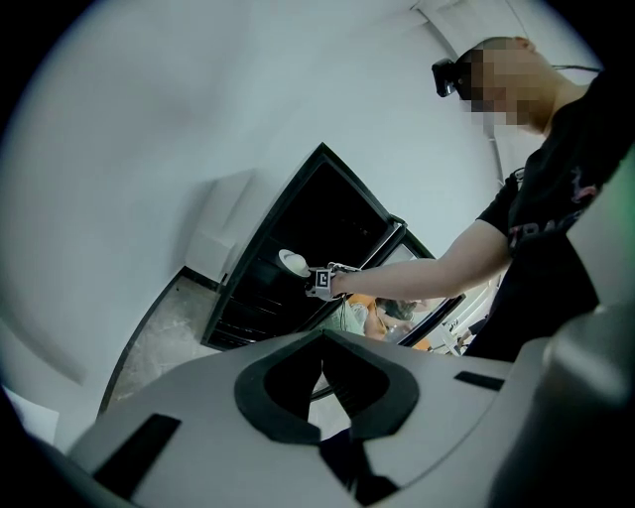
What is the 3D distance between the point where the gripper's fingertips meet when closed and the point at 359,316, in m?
0.809

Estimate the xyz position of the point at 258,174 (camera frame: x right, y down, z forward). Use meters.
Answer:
(-0.320, -0.431, 0.702)

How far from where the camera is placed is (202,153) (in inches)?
15.43

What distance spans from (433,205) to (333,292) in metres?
1.246

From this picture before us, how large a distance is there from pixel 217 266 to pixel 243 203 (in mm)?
424

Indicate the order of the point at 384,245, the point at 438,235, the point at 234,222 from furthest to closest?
1. the point at 438,235
2. the point at 234,222
3. the point at 384,245

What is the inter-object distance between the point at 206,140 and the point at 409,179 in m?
1.170

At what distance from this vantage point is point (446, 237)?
1265 mm

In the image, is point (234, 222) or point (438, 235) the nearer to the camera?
point (234, 222)

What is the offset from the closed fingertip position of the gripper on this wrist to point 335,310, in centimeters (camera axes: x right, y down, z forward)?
(5.6, 15.4, 43.8)

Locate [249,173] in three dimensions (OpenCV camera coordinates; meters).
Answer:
(-0.365, -0.435, 0.687)

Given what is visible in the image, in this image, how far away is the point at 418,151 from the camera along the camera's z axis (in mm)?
820

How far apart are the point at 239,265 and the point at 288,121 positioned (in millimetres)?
743

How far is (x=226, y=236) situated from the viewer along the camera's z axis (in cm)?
80.8

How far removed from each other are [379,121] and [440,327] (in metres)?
3.314

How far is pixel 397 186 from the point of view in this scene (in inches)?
36.03

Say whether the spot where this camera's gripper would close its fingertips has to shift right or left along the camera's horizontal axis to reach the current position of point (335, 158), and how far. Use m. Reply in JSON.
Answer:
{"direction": "right", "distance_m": 0.035}

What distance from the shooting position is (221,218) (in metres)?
0.755

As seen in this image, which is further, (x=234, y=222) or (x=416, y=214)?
(x=416, y=214)

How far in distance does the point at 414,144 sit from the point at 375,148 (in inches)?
13.23

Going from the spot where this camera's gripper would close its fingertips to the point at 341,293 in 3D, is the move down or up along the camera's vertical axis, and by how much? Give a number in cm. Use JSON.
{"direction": "down", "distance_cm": 5.0}

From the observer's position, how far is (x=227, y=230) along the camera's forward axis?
796 millimetres

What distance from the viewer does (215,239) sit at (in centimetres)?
78.4

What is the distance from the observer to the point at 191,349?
0.538 meters

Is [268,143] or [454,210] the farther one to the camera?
[454,210]

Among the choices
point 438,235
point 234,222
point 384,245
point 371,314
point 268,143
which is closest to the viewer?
point 384,245

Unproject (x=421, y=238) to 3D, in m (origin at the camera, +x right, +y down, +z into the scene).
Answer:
(0.911, -0.153, 1.182)
